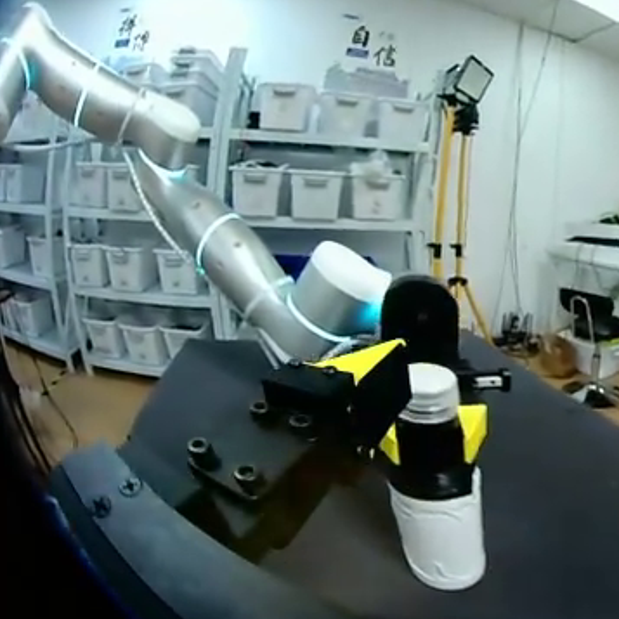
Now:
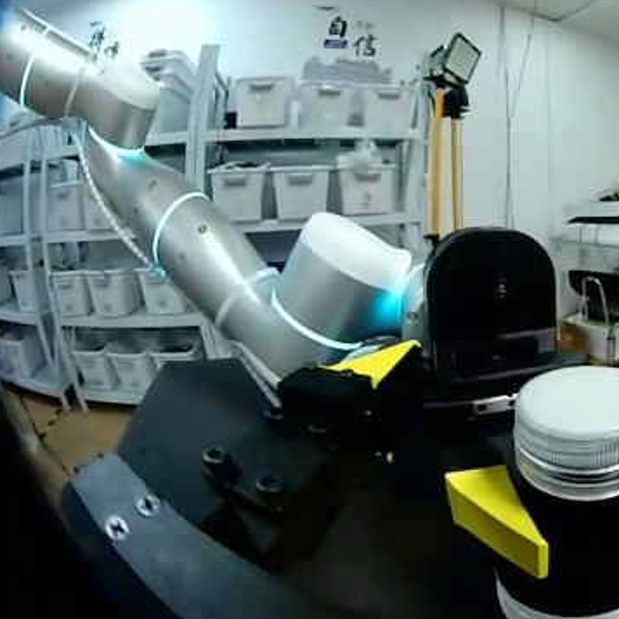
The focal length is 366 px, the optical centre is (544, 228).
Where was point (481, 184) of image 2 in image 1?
[487, 197]
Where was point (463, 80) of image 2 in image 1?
[475, 99]
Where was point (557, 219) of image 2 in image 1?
[558, 236]
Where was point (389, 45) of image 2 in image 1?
[408, 57]
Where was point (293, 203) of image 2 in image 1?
[308, 204]
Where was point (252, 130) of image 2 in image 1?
[273, 132]
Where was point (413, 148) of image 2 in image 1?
[423, 161]
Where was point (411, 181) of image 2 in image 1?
[419, 192]
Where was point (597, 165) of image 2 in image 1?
[603, 185]
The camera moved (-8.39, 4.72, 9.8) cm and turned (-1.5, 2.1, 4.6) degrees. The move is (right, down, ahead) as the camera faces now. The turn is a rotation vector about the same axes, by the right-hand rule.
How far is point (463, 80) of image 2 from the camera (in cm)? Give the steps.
Same point in image 1: (475, 99)
Lens distortion: too large to triangulate
Depth ≈ 170.5 cm
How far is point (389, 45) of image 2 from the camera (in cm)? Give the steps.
Same point in image 1: (408, 57)
Lens distortion: too large to triangulate
Depth ≈ 191.7 cm
